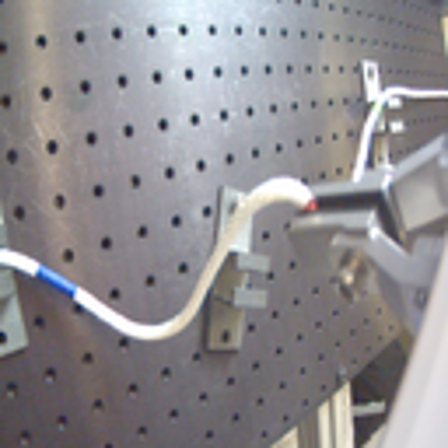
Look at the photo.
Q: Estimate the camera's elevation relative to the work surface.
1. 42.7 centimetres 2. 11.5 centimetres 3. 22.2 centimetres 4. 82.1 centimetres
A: 3.
